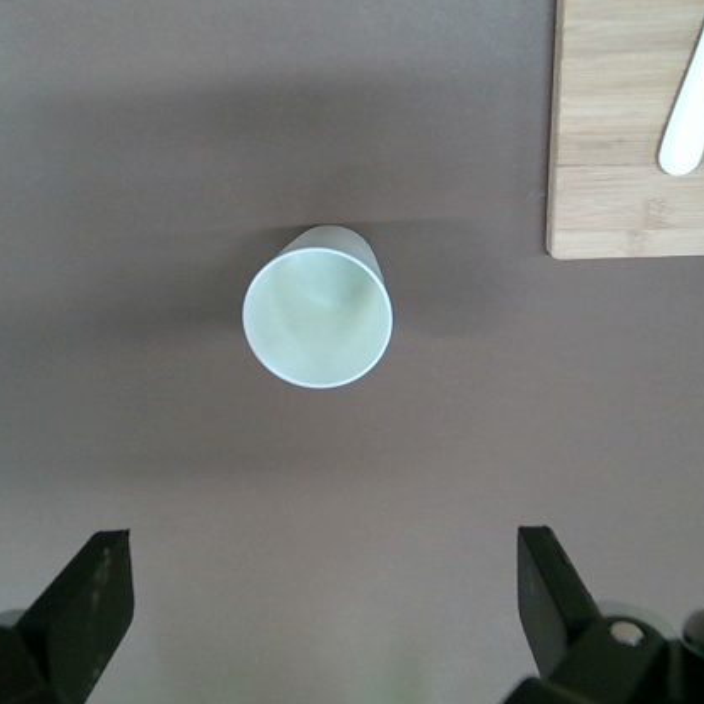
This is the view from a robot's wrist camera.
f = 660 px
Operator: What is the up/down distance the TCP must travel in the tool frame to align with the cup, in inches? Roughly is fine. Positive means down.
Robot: -1
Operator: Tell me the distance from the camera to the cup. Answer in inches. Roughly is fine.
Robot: 16
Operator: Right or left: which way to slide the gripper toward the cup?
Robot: left
